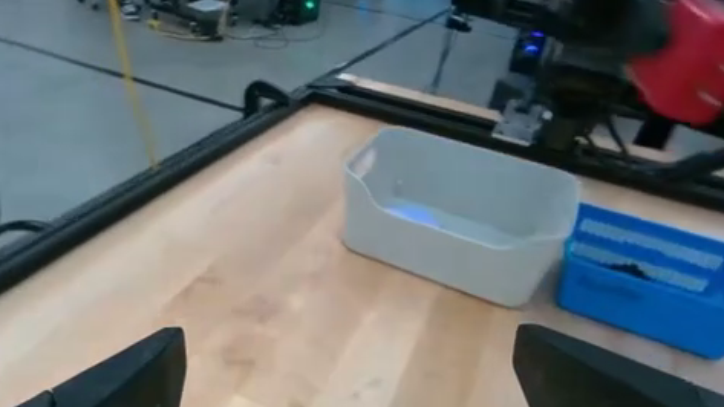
Relative to the blue tray at (712, 312), is the camera's pointing error a rightward one?
No
If I pad the canvas so the red block at (688, 77) ends up centred, which side needs the extra padding, right or left?
Right
